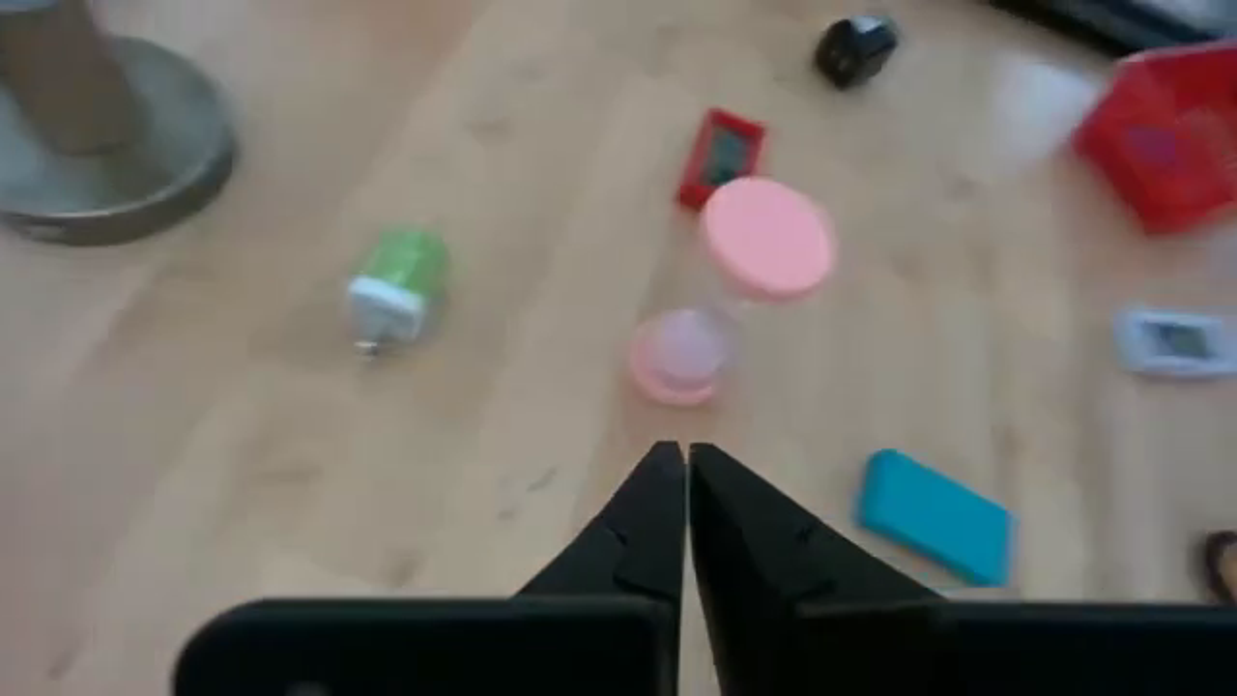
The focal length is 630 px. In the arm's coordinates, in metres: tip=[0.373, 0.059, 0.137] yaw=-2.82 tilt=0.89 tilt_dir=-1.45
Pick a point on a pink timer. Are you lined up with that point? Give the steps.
Pink timer: at (735, 290)
Where the gripper would land if lowered vertically: (560, 593)
Gap right in the image ~ 0.036 m
Gap up in the image ~ 0.076 m
Image right, in the arm's axes = (cos(yaw), sin(yaw)) = (cos(-2.82), sin(-2.82)) = (-0.949, -0.316)
Image up, in the arm's axes = (-sin(yaw), cos(yaw)) = (0.316, -0.949)
Move = gap right * image right + gap up * image up = 0.036 * (-0.949, -0.316) + 0.076 * (0.316, -0.949) = (-0.010, -0.083) m
Goal = tip + move = (0.373, 0.059) + (-0.010, -0.083) = (0.363, -0.024) m
Length of the move = sqrt((-0.010)**2 + (-0.083)**2) = 0.084 m
Lined up (within 0.02 m)? 0.084 >= 0.02, so no
